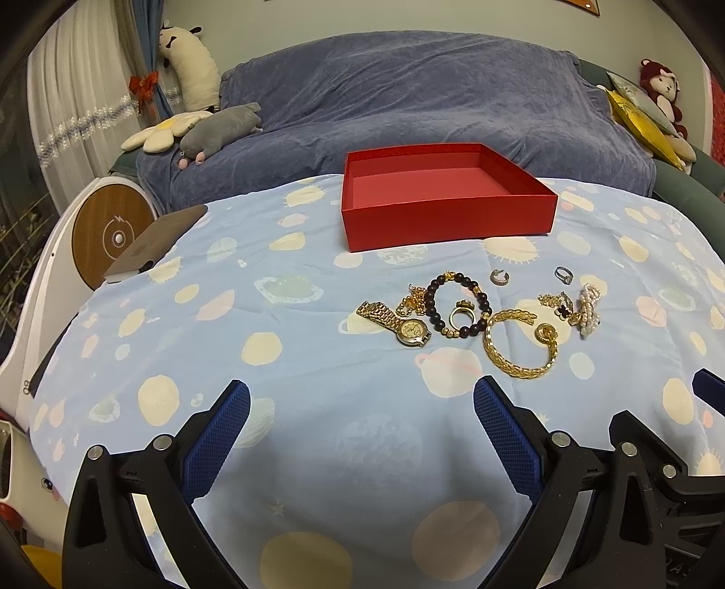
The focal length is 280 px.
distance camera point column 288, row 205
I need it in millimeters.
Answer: 403
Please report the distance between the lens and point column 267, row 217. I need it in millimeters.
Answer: 386
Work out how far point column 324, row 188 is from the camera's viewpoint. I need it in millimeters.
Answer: 431
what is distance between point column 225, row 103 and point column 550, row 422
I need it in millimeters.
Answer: 1864
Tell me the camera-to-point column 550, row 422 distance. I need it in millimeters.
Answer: 137
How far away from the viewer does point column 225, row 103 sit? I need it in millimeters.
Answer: 1173
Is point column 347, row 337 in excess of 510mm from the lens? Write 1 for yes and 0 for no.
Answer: 0
